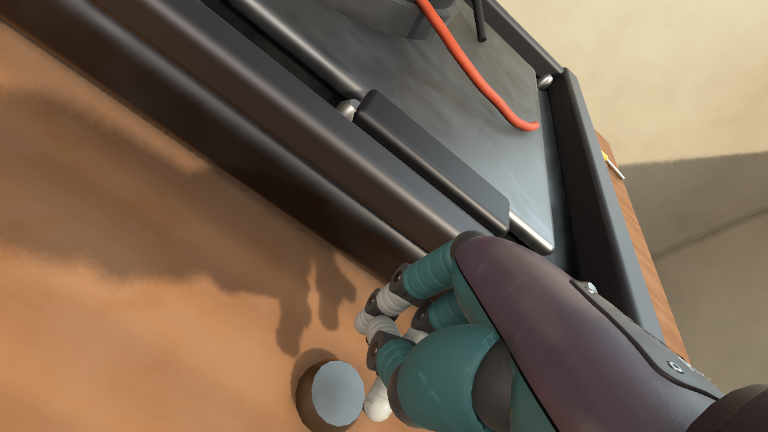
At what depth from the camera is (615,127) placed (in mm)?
2280

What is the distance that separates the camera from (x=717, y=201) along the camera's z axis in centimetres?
241.3

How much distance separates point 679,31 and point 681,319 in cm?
169.6

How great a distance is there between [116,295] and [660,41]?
2.534m

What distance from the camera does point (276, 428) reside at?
7.68 inches

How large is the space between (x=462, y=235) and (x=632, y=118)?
8.499 ft

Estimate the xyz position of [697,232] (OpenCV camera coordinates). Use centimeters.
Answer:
(214.5, 11.3, 258.6)

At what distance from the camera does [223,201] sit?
24.6 cm

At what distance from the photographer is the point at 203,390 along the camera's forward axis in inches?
7.29

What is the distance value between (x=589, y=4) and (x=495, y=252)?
2.339 metres

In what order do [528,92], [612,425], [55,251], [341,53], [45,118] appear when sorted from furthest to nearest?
1. [528,92]
2. [341,53]
3. [45,118]
4. [55,251]
5. [612,425]

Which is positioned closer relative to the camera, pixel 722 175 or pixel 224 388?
pixel 224 388

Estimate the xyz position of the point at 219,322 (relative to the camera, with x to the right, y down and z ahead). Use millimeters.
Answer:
(-90, 58, 206)

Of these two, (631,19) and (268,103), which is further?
(631,19)

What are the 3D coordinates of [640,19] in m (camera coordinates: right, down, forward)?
(1.298, -0.994, 1.912)

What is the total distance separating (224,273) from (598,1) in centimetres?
234.0

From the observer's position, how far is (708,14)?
72.16 inches

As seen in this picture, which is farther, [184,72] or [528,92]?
[528,92]

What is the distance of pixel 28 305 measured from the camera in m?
0.164

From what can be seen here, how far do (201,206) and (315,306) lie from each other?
0.095m

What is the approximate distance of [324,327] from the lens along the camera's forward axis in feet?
0.792

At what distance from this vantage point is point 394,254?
257 mm

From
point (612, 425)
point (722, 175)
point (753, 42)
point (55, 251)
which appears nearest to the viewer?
point (612, 425)
